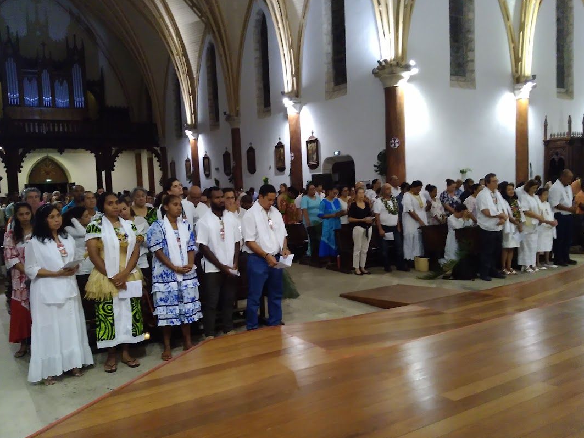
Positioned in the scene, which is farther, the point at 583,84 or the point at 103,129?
the point at 103,129

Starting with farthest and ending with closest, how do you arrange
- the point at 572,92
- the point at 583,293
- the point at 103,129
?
1. the point at 103,129
2. the point at 572,92
3. the point at 583,293

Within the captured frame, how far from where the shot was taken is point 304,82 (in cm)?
1494

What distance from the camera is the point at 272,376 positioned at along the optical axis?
3.04 meters

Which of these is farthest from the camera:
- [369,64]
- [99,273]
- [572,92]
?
[572,92]

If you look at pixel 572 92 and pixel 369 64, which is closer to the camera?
pixel 369 64

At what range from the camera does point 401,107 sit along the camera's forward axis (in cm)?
1223

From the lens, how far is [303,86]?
49.2 feet

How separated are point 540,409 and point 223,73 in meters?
17.3

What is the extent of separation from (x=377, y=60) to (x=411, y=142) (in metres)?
2.23

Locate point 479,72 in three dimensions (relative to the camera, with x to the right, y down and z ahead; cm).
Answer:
(513, -398, 1360)

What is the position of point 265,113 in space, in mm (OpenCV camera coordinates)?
(-911, -3580, 17044)

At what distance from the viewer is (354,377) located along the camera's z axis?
291 cm

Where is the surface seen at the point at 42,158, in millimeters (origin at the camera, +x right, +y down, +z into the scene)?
(-11573, -2799, 23431)

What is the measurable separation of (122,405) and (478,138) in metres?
12.9

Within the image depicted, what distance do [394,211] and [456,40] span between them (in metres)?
7.55

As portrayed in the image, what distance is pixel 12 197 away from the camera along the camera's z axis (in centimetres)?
1262

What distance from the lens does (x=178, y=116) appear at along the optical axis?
23104 millimetres

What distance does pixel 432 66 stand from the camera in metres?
12.8

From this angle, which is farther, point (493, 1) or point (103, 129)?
point (103, 129)

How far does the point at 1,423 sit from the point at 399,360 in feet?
9.20

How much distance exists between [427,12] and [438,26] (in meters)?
0.49

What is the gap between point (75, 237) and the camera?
5.35 m
